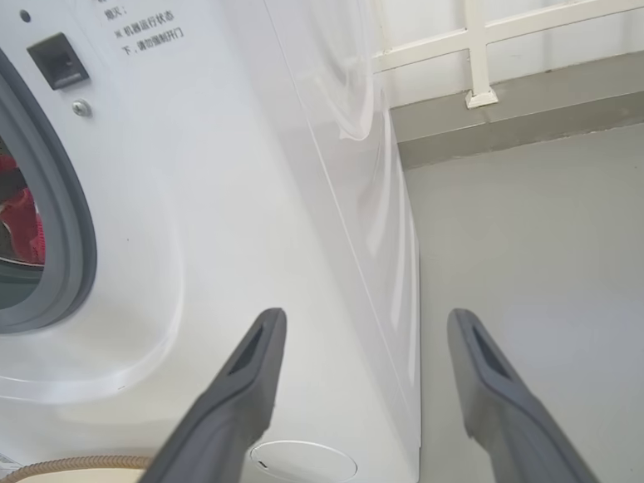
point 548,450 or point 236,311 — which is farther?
point 236,311

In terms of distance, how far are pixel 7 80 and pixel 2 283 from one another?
0.24m

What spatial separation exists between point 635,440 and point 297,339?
0.35m

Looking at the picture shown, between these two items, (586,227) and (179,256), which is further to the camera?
(586,227)

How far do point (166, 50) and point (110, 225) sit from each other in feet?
0.41

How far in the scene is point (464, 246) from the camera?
64.5cm

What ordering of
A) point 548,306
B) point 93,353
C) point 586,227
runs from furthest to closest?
point 586,227
point 548,306
point 93,353

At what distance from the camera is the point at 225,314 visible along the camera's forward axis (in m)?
0.25

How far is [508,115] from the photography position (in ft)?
2.57

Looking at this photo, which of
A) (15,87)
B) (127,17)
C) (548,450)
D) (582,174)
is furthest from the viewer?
(582,174)

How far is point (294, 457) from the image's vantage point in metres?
0.37

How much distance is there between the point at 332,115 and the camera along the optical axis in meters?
0.26

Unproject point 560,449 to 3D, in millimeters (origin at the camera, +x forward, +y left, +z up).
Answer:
(61, -38, -34)

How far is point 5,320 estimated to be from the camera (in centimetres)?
32.6

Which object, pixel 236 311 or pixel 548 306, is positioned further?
pixel 548 306

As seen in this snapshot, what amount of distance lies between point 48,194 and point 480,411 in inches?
9.87

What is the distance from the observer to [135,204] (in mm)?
230

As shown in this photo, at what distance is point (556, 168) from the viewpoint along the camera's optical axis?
71.4 centimetres

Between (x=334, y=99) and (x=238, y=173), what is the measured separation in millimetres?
114

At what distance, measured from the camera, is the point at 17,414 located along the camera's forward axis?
1.298ft

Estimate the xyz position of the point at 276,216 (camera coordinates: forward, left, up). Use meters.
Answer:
(0.198, 0.022, 0.012)

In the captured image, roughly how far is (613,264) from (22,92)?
0.63 meters

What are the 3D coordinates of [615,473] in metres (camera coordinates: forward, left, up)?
(0.341, -0.268, -0.213)
